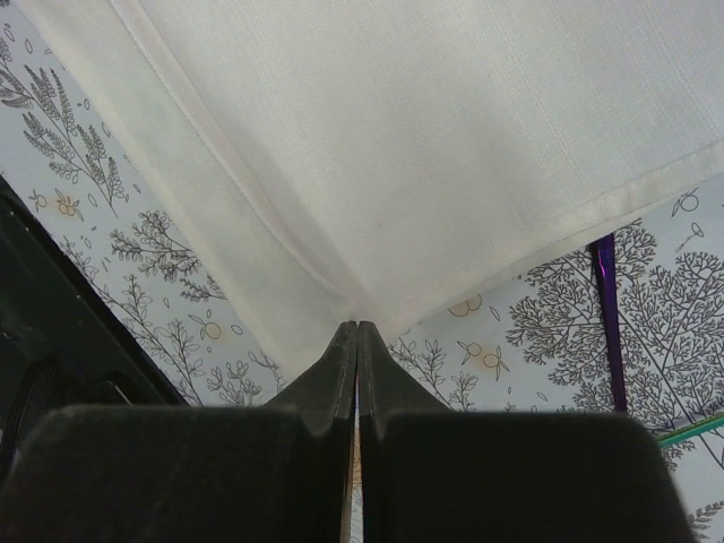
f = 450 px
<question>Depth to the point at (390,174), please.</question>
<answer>Approximately 17.9 cm</answer>
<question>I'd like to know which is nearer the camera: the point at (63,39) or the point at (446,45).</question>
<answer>The point at (446,45)</answer>
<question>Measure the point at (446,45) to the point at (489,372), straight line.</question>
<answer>Approximately 13.6 cm</answer>
